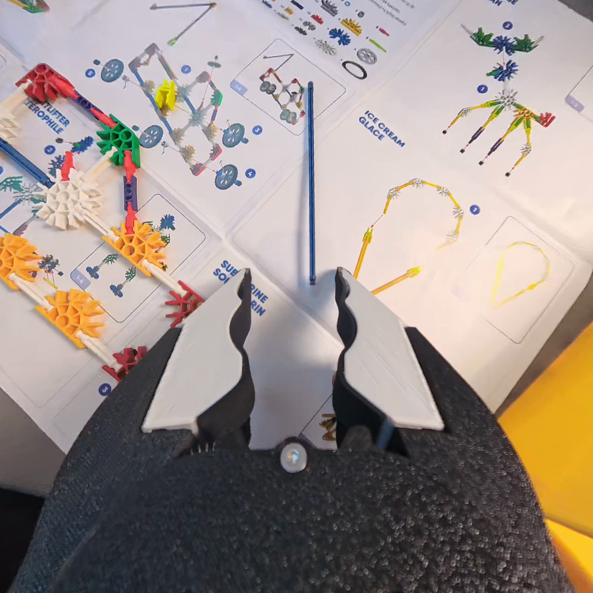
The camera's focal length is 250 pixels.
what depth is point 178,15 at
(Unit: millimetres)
180 mm or so.

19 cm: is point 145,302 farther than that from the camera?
No.

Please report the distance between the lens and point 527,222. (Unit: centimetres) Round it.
Somewhere near 16 cm.

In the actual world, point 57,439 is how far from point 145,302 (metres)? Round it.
Close to 0.09 m.

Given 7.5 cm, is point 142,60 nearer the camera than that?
No.

